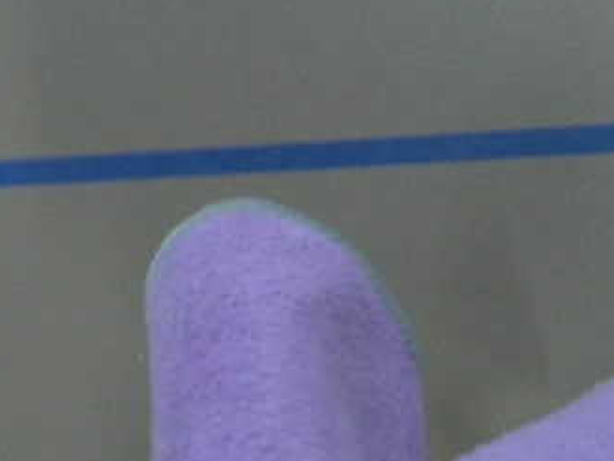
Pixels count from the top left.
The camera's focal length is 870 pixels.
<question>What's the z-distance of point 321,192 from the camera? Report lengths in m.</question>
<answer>It's roughly 0.316 metres from the lens.</answer>
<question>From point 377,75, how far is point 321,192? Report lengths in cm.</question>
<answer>It's about 4.6 centimetres.</answer>
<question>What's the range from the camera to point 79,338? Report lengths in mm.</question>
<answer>The camera is 328 millimetres from point 79,338.</answer>
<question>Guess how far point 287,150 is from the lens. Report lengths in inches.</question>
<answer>The camera is 12.5 inches from point 287,150.</answer>
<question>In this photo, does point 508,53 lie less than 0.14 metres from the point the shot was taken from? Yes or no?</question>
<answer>No</answer>
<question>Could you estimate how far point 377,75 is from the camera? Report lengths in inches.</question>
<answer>It's 12.4 inches away.</answer>
